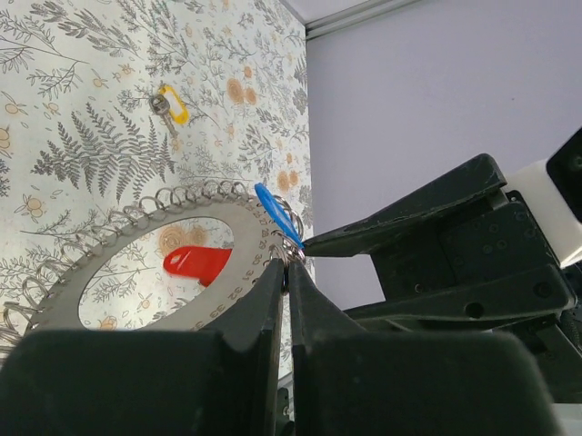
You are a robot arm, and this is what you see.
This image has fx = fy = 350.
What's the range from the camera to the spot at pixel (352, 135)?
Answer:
That's 31.0 inches.
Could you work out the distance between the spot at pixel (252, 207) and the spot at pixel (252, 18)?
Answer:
Looks like 20.9 inches.
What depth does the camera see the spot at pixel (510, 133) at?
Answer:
The depth is 25.2 inches.
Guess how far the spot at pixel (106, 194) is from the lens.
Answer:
Approximately 14.0 inches.
